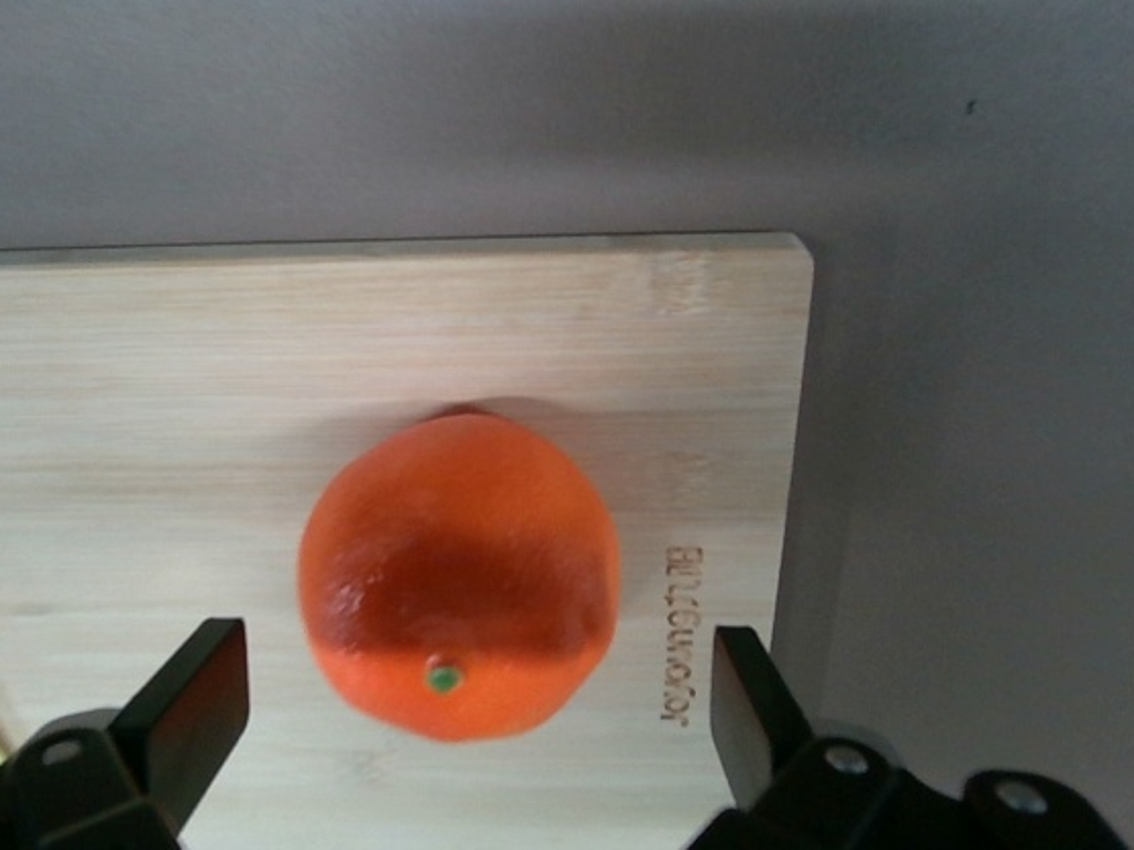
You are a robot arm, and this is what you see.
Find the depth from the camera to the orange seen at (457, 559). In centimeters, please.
Approximately 16.2 cm.
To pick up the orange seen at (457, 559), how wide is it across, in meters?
Approximately 0.072 m.
